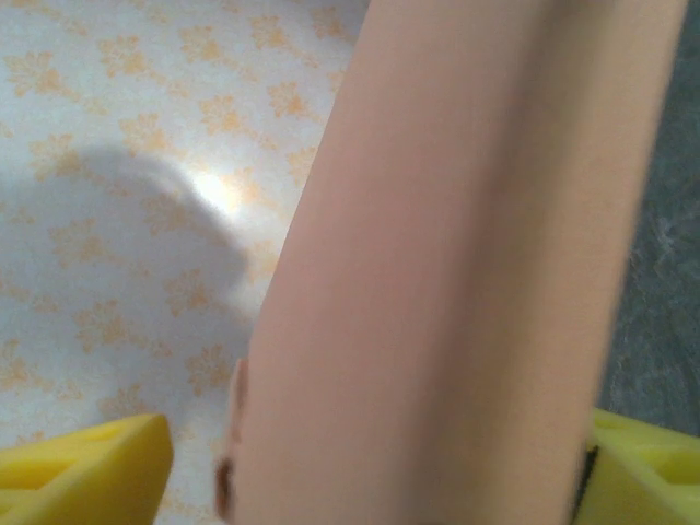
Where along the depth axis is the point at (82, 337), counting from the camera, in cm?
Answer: Looks like 45.1 centimetres.
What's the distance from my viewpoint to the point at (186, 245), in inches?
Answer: 19.9 inches.
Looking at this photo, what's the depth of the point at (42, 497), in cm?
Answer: The depth is 6.0 centimetres.
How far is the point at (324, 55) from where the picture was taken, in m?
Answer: It's roughly 0.611 metres from the lens.
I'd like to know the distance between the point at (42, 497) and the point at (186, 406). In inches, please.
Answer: roughly 18.2 inches
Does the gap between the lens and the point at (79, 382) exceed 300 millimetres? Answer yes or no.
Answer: Yes.
